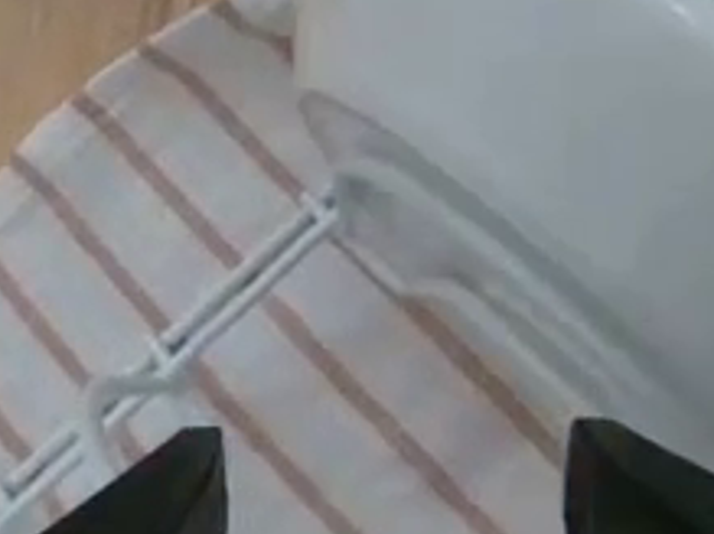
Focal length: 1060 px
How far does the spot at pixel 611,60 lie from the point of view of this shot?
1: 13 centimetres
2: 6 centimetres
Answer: 1: 13 centimetres
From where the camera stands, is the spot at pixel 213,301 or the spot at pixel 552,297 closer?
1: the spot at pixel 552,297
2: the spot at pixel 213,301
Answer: 1: the spot at pixel 552,297
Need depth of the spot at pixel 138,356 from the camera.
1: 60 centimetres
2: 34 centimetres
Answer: 2: 34 centimetres
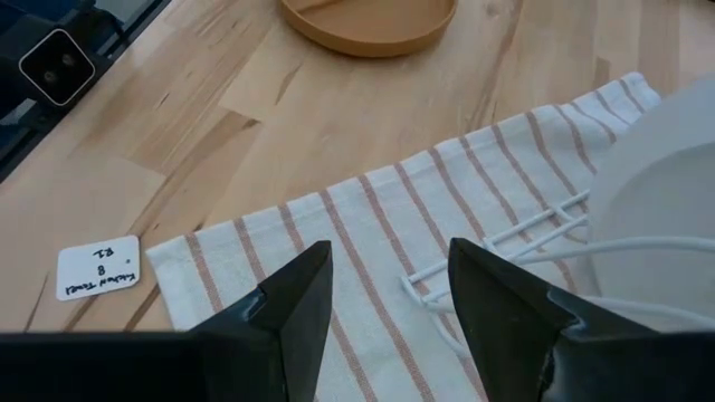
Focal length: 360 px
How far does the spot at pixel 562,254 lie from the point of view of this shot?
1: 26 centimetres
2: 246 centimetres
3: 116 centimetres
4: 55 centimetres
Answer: 1: 26 centimetres
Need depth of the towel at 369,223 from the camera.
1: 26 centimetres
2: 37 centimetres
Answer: 1: 26 centimetres
